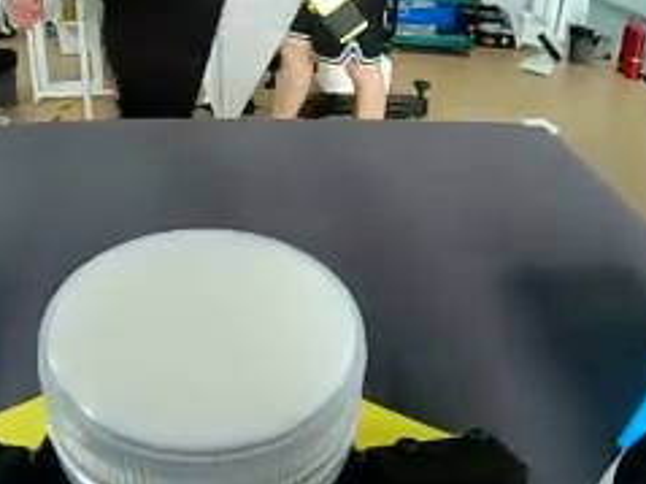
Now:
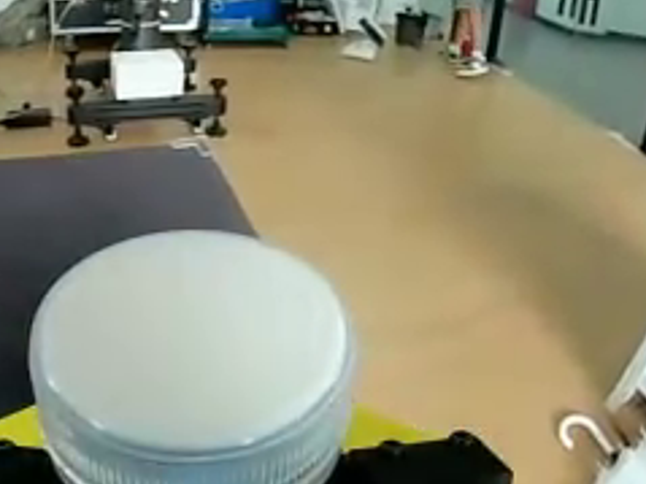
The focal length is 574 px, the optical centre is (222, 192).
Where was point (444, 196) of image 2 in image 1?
hidden
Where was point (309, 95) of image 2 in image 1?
[496, 105]
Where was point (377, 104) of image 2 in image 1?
[558, 118]
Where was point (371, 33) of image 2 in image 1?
[549, 49]
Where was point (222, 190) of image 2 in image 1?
[585, 165]
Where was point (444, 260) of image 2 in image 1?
hidden
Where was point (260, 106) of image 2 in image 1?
[452, 111]
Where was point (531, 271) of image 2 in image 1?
out of view
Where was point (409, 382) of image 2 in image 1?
hidden
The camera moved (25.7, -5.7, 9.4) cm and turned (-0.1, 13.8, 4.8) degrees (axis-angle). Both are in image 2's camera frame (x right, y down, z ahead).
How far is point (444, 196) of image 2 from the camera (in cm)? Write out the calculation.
In image 1: hidden, so can't triangulate
Estimated depth: about 212.1 cm
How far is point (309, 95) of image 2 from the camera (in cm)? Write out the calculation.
In image 1: (496, 105)
Lens distortion: too large to triangulate
Estimated depth: about 298.1 cm
